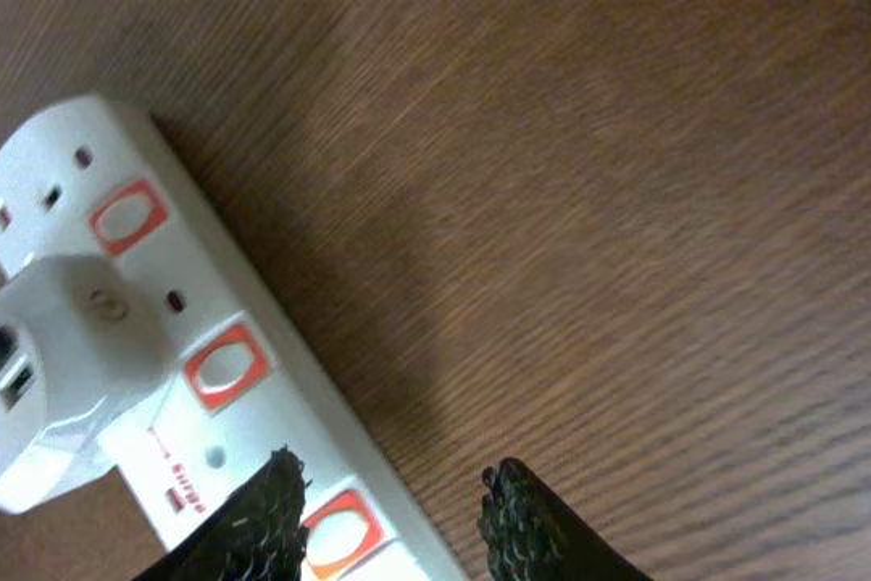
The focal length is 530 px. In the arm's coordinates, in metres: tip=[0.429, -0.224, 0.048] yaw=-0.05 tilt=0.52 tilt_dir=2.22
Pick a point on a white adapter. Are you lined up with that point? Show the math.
White adapter: pixel (16, 422)
Where the gripper would land: (471, 407)
Gap right in the image ≈ -0.097 m
Gap up in the image ≈ 0.002 m
Image right, in the arm's axes = (cos(yaw), sin(yaw)) = (cos(-0.05), sin(-0.05)) = (0.999, -0.050)
Image up, in the arm's axes = (-sin(yaw), cos(yaw)) = (0.050, 0.999)
Move = gap right * image right + gap up * image up = -0.097 * (0.999, -0.050) + 0.002 * (0.050, 0.999) = (-0.097, 0.007) m
Target = tip + move = (0.429, -0.224) + (-0.097, 0.007) = (0.332, -0.217) m
Distance to move = sqrt((-0.097)^2 + 0.007^2) = 0.097 m
Lined up (within 0.02 m)? 0.097 >= 0.02, so no
